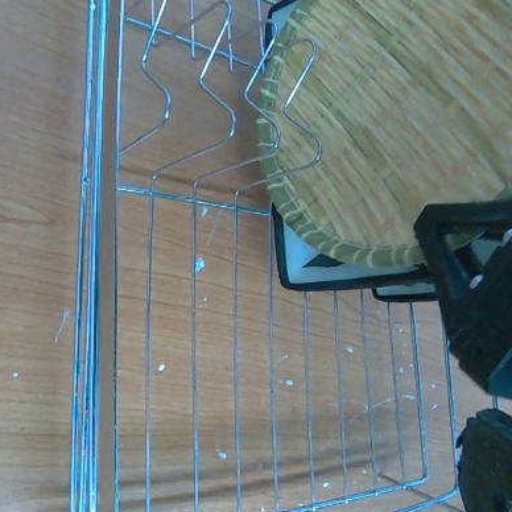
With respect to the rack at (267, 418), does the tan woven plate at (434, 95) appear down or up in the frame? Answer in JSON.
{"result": "up"}
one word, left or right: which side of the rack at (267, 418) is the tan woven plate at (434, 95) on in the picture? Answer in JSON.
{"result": "right"}
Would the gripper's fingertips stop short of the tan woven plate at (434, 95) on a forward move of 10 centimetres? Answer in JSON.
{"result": true}
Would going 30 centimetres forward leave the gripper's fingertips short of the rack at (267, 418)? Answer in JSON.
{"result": false}
